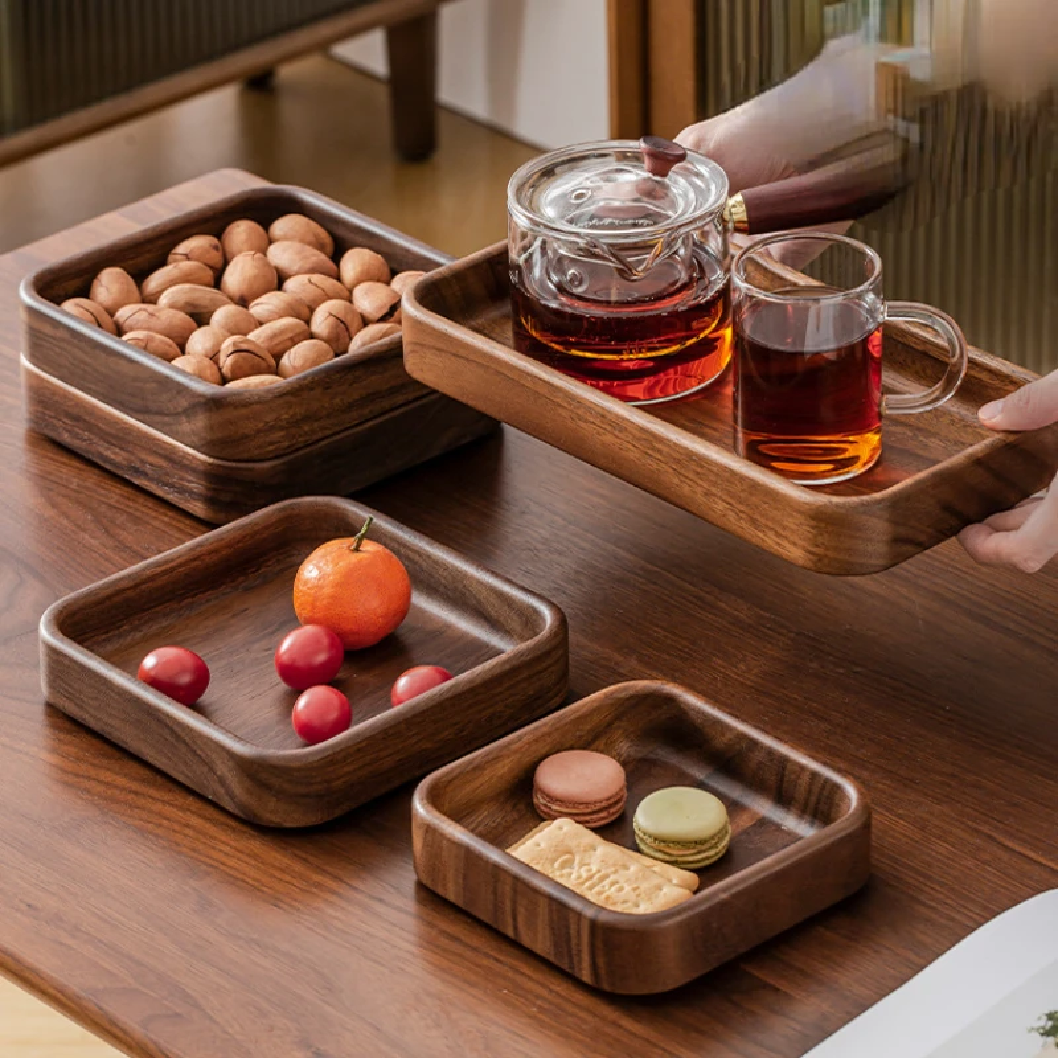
Query: What is the real-world size of the glass teapot at its longest? Tell me briefly.
Result: Somewhere around 0.18m.
Query: What does the wooden bowl with nuts at column 236, row 324 measure lengthwise? Tell me briefly.
Result: close to 0.23m
Query: Measure longest side of the rectangular biscuit at column 638, row 856. Tell me briefly.
Result: Around 0.07m, longest side.
